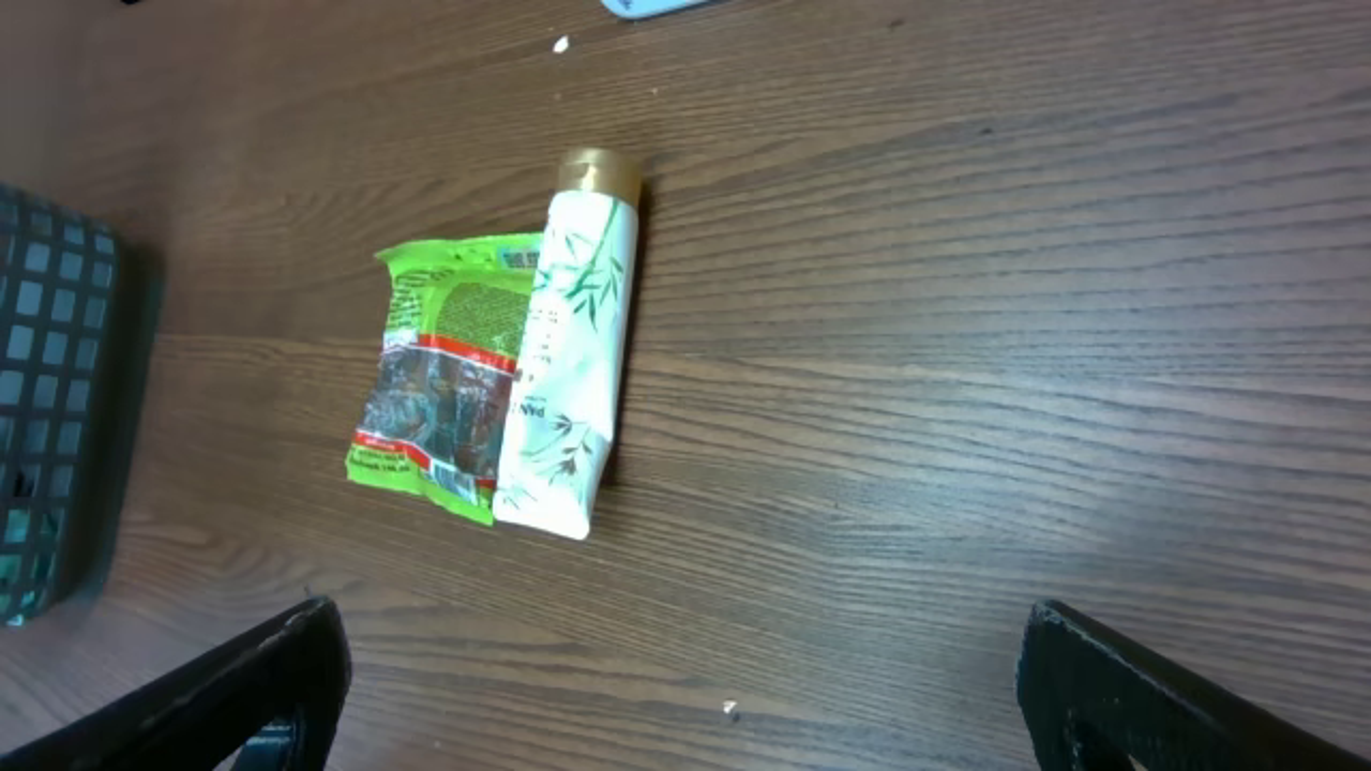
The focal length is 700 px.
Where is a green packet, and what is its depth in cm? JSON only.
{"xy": [431, 431], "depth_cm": 41.7}
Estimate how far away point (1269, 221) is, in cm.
27.1
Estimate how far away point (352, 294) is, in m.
0.522
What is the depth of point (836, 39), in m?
0.371
